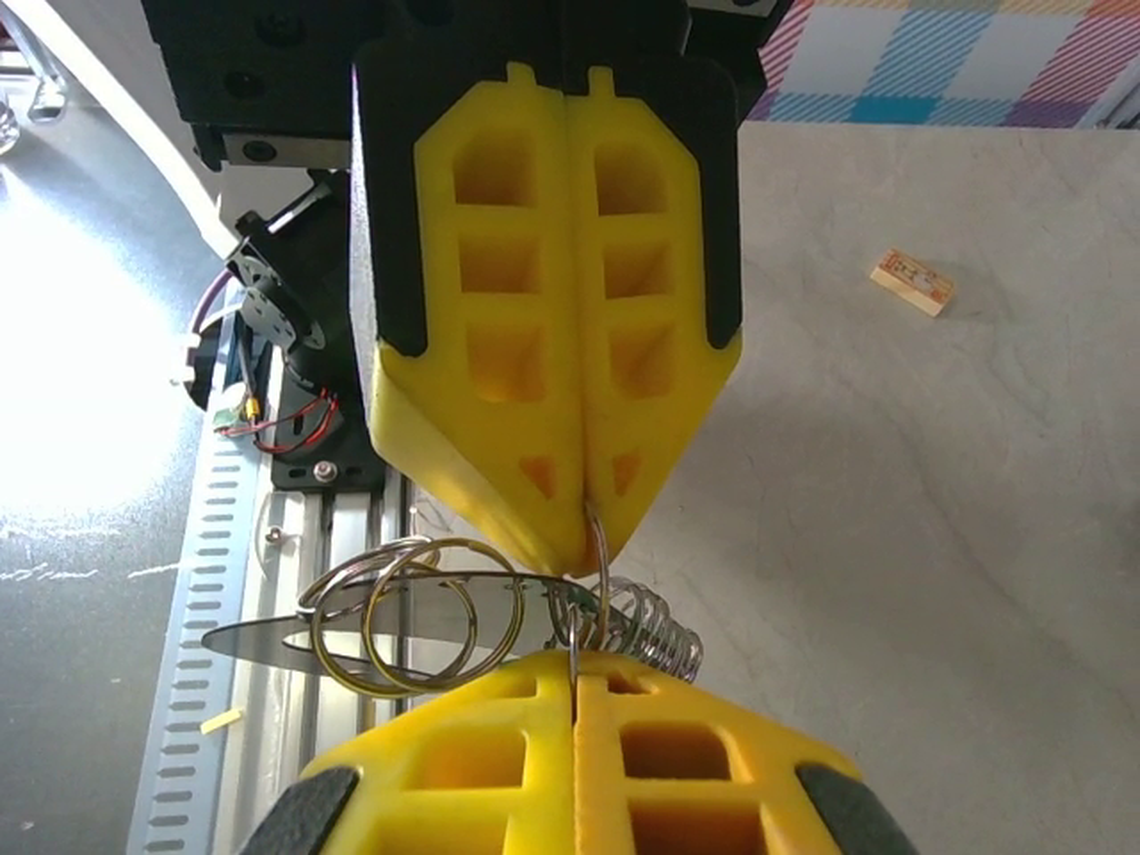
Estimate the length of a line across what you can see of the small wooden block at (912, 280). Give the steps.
Physical size: about 5.9 cm
Edge pixels: (882, 262), (948, 302)
Size in pixels = sqrt((948 - 882)^2 + (302 - 262)^2) = 77 px
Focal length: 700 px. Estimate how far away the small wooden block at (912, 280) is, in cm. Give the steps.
Depth = focal length * physical size / size in pixels = 700 * 5.9 / 77 = 53.6 cm
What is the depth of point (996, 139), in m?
0.668
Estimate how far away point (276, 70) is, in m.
0.101
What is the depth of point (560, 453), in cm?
9.2
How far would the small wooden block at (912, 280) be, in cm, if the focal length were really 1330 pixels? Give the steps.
Depth = focal length * physical size / size in pixels = 1330 * 5.9 / 77 = 101.9 cm
